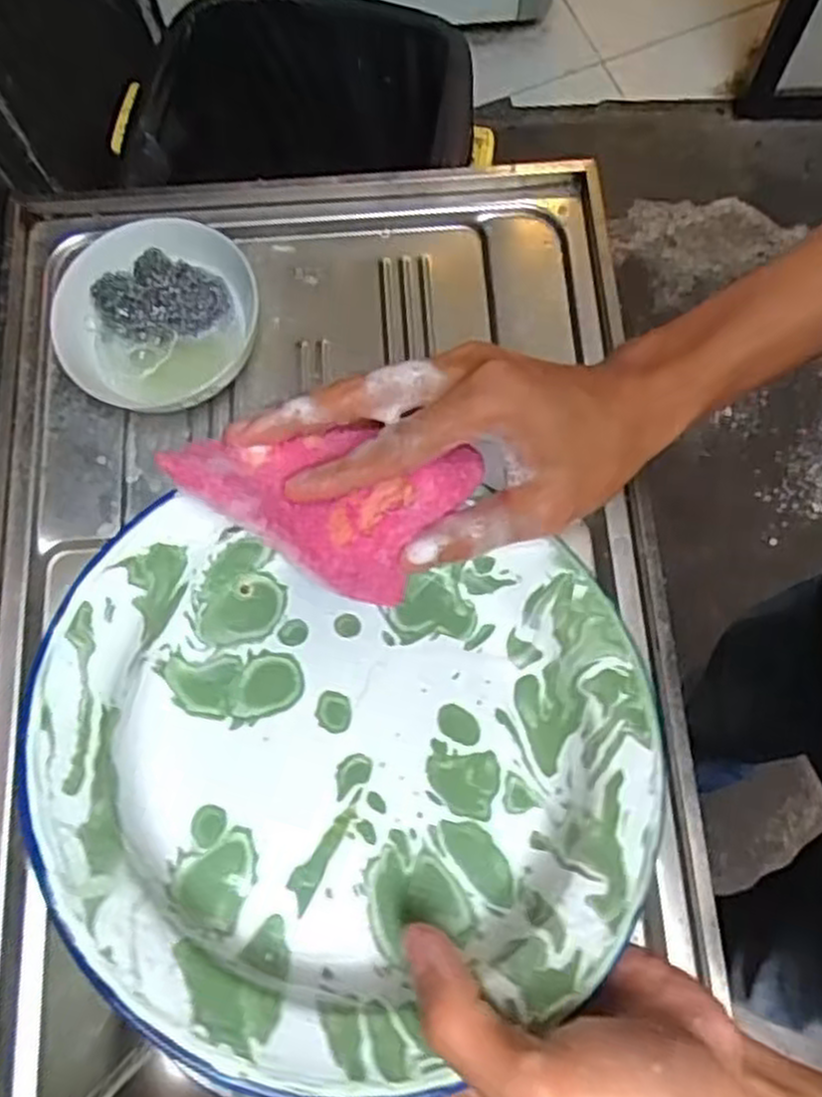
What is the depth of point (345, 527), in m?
0.288
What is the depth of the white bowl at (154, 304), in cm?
57.5
